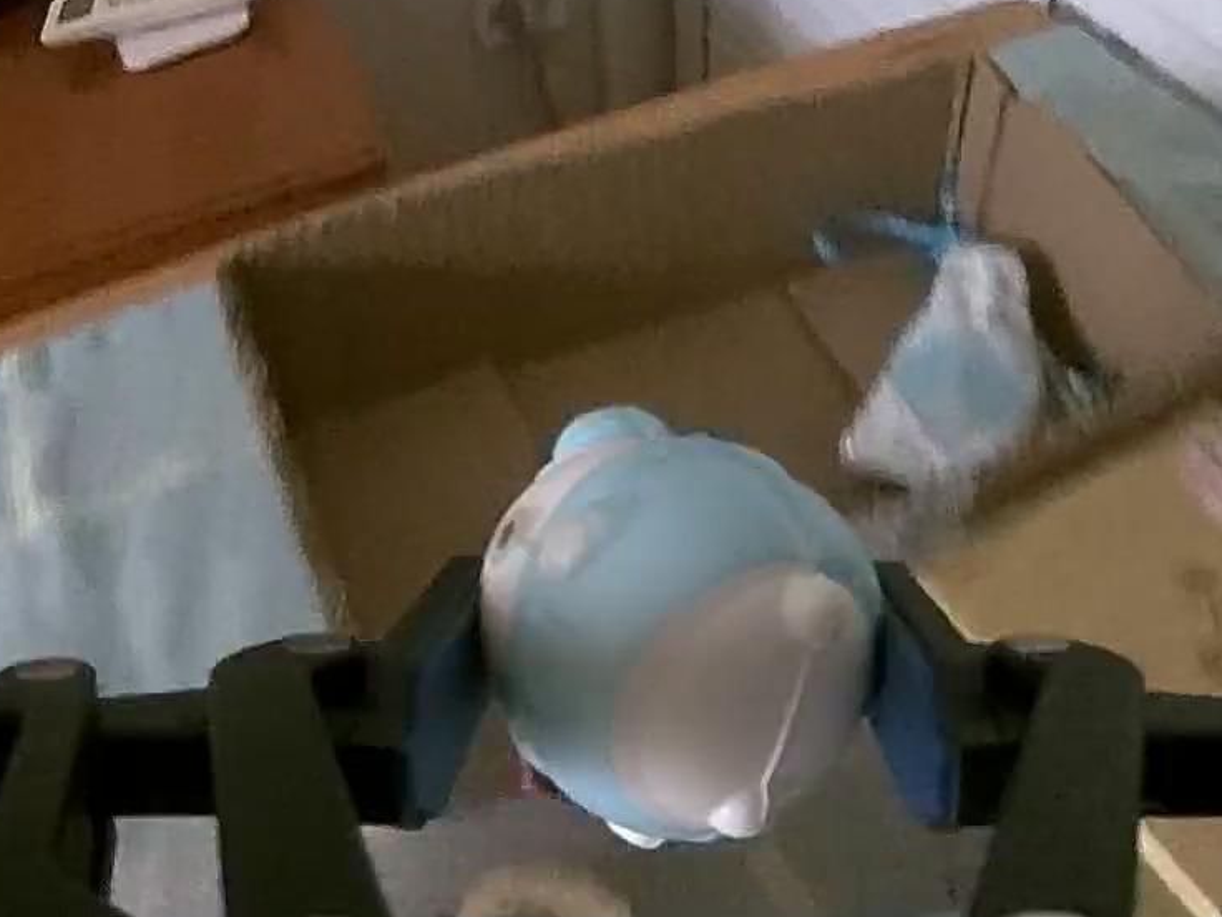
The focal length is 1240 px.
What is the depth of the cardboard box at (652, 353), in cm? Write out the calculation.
Real size: about 24.0 cm
Edges: (288, 462), (1133, 210)
Apparent size = sqrt((1133 - 288)^2 + (462 - 210)^2) = 882 px
Depth = focal length * real size / apparent size = 1240 * 24.0 / 882 = 33.7 cm
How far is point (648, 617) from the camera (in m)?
0.12
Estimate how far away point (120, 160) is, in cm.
54.9
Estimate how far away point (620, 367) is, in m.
0.35
